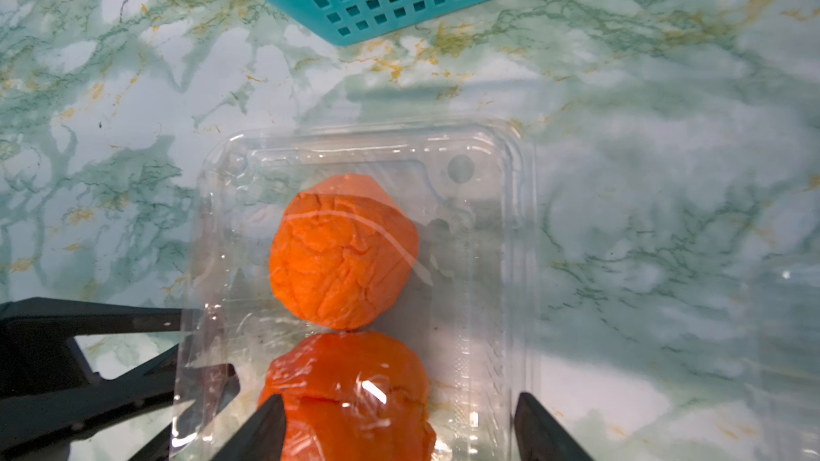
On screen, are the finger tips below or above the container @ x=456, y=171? Below.
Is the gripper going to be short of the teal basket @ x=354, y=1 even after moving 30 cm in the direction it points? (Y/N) N.
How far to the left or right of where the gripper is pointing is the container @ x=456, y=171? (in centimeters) 3.5 right
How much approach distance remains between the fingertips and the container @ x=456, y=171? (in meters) 0.107
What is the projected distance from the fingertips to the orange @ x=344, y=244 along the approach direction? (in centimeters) 5.0
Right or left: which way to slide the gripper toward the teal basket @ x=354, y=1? left
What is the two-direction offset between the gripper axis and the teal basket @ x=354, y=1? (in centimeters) 2.0 left, 11.5 up
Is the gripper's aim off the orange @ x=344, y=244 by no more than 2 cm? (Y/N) N.
